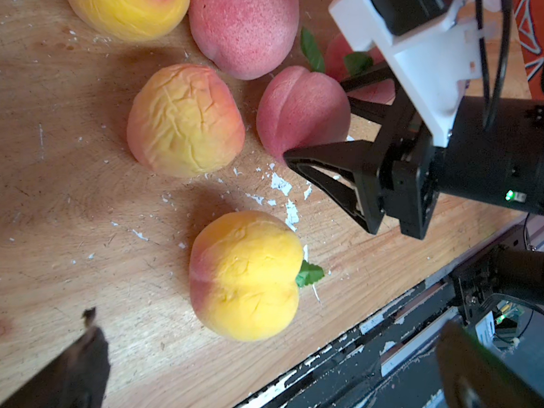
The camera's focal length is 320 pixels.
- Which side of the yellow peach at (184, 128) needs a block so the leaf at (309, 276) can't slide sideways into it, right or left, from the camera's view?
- right
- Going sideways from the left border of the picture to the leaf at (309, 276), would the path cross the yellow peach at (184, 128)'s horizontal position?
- yes
